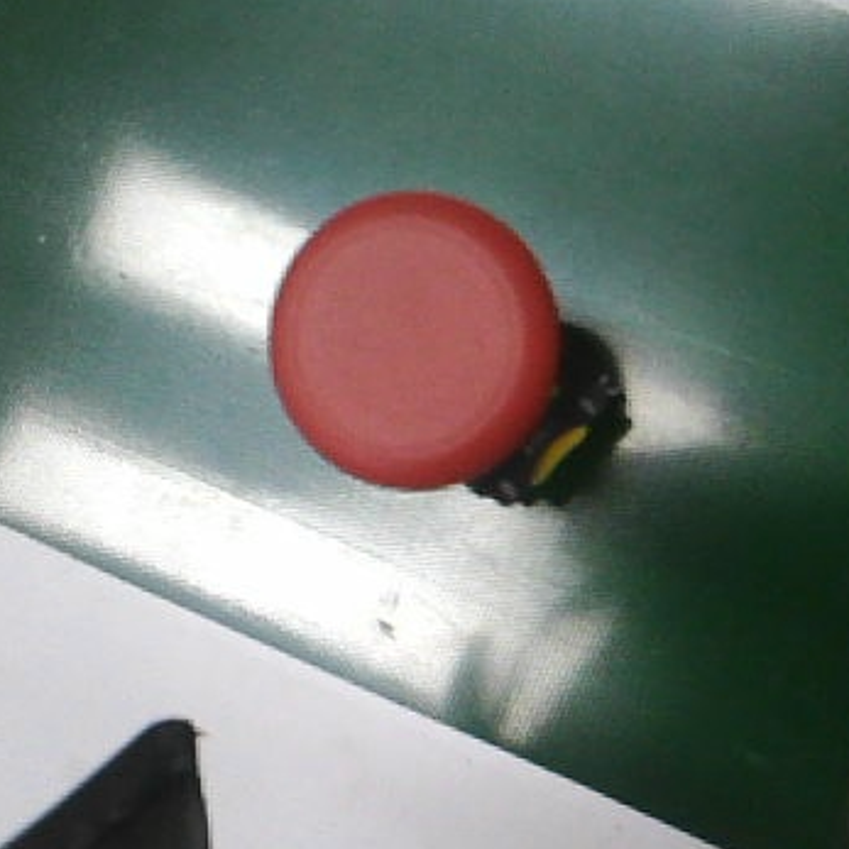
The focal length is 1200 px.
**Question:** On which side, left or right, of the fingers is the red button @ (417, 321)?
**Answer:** Left

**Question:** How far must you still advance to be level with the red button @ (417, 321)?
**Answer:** 1.7 in

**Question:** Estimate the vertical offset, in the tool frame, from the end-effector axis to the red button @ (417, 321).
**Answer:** Up by 1.5 in

